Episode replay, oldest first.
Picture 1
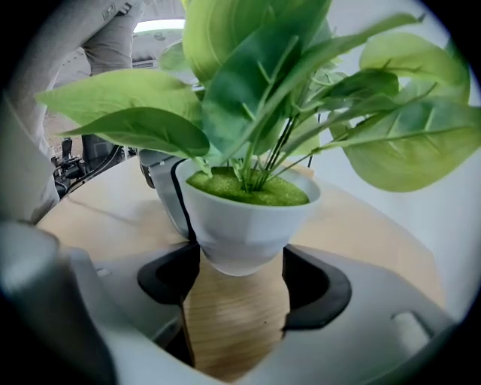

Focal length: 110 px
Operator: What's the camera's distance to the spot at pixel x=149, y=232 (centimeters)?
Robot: ~12.1 cm.
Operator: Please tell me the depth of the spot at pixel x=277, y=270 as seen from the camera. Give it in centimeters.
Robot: ~10.3 cm.
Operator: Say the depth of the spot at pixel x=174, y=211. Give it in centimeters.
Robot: ~9.9 cm.
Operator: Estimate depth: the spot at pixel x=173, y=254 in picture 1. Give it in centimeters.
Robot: ~7.3 cm.
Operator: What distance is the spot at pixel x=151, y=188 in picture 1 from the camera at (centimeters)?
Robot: ~22.1 cm.
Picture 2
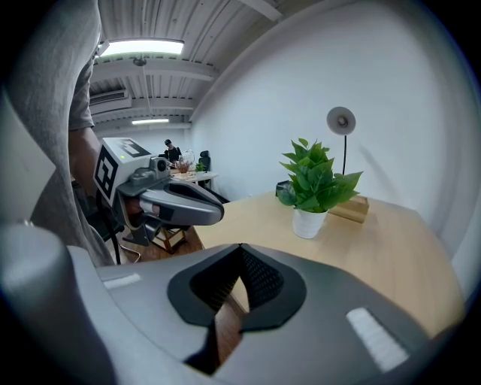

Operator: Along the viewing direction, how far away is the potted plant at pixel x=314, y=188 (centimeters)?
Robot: ~26.0 cm.
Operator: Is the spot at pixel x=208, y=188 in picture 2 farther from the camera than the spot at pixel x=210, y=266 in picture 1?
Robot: Yes.
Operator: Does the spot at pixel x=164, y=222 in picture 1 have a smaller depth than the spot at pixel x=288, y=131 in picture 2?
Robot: Yes.
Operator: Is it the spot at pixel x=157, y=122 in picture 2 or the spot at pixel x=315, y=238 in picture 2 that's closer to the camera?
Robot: The spot at pixel x=315, y=238 in picture 2.
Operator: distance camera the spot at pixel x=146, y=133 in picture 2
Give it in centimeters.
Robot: ~317.5 cm.
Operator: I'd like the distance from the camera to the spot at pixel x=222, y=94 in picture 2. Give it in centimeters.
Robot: ~175.1 cm.
